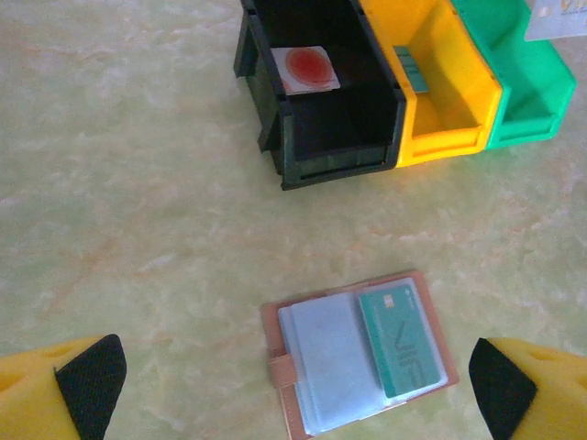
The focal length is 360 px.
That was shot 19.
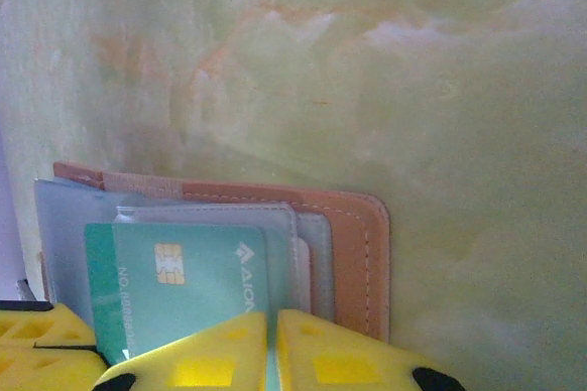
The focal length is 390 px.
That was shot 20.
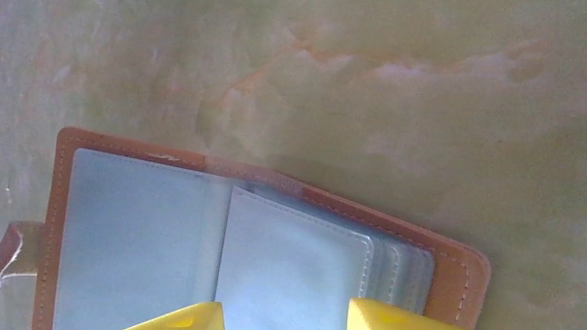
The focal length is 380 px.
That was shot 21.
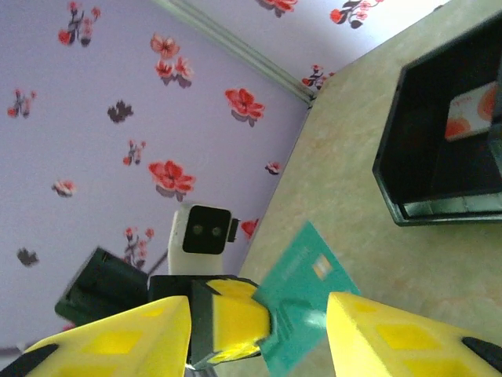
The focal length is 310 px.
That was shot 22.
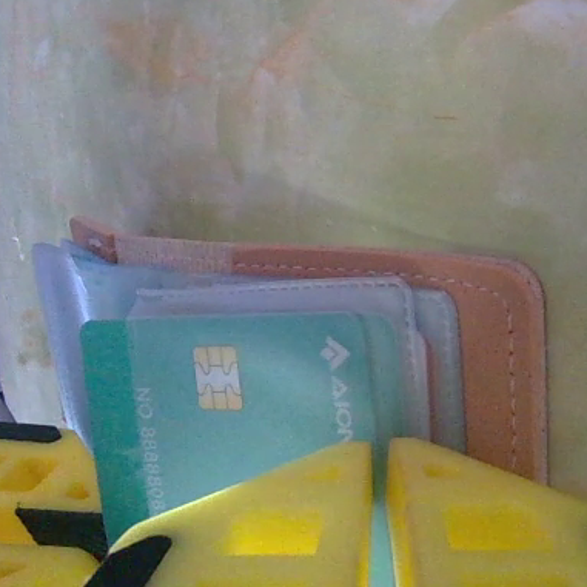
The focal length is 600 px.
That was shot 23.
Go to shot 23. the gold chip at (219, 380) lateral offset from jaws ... 28mm left
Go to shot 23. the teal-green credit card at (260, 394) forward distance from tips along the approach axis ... 11mm
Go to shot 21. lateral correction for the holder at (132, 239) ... left
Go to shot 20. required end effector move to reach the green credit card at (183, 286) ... 24mm left; 2mm up; 13mm forward
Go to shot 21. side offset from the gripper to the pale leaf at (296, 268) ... 3mm right
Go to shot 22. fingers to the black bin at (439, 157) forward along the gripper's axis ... 254mm
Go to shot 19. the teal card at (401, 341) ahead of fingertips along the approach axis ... 152mm
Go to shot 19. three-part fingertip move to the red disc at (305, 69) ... 5mm right; 25mm up; 349mm forward
